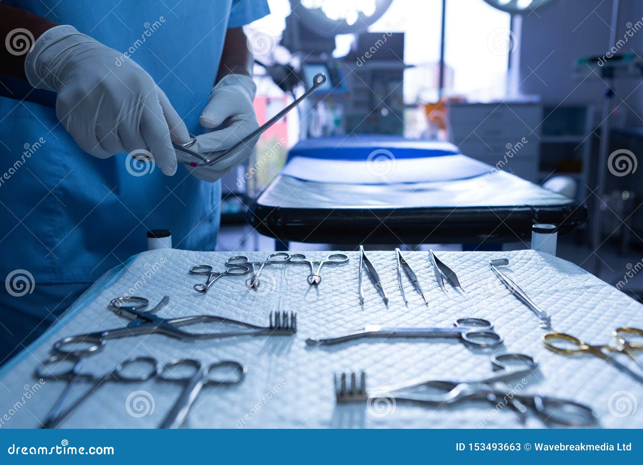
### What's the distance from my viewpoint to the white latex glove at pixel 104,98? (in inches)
~27.8 inches.

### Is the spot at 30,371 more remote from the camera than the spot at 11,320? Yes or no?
No.

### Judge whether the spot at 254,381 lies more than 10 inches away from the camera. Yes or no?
Yes.

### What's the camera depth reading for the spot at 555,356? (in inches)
~21.5 inches.

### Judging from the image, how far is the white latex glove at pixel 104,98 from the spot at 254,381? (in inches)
~13.9 inches.

